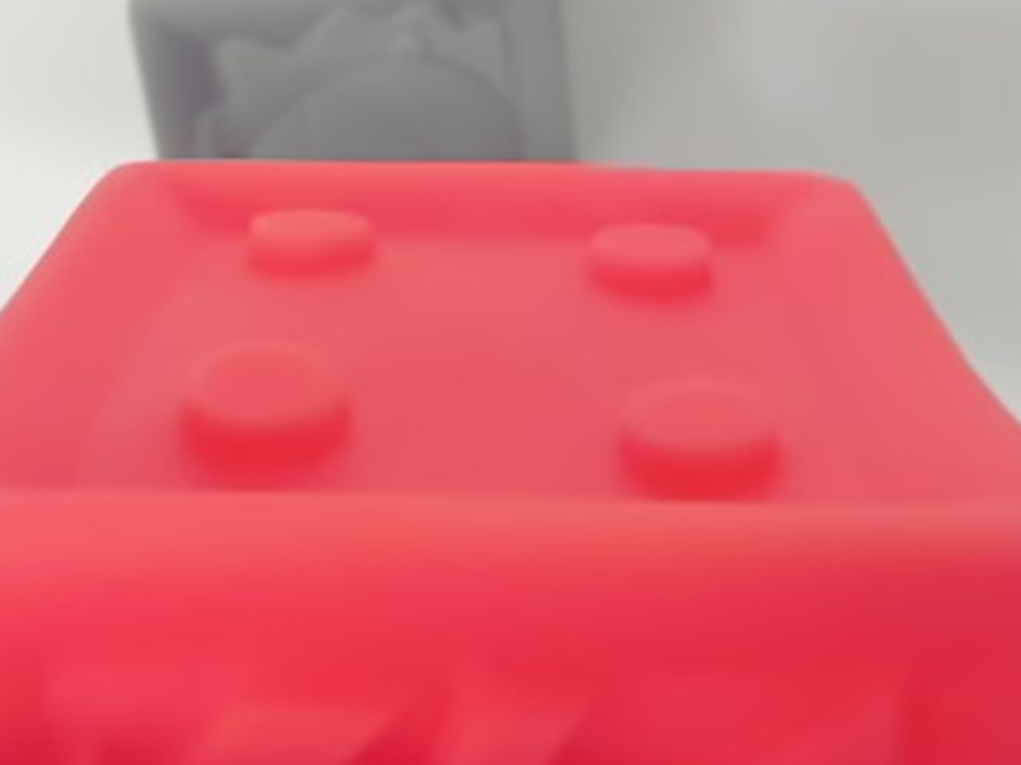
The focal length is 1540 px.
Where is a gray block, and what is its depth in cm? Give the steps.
Location: (394, 32)
Edge pixels: (142, 68), (558, 26)
Size in pixels = √((558 - 142)² + (68 - 26)²) = 418 px
True size ≈ 5.4 cm
Depth = focal length · true size / size in pixels = 1540 · 5.4 / 418 = 19.9 cm
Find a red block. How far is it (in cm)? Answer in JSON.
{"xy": [300, 540], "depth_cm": 6.6}
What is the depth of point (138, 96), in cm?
25.4
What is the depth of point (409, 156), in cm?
20.3
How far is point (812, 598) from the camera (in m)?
0.067
